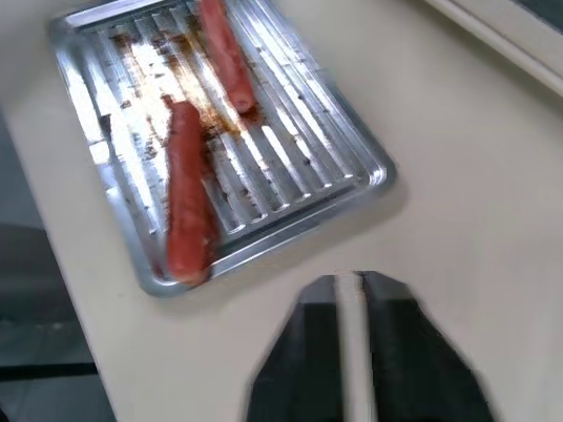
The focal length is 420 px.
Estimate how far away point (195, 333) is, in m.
0.20
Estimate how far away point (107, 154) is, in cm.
24.1
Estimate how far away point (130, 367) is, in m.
0.19
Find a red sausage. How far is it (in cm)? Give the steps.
Pixel: (223, 46)
Edge pixels: (213, 59), (239, 50)
Size in the image = √((239 - 213)² + (59 - 50)²) = 28 px
Real size ≈ 1.9 cm
Depth = focal length × real size / size in the image = 420 × 1.9 / 28 = 28.5 cm
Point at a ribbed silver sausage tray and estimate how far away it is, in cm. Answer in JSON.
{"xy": [301, 162], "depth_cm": 24.2}
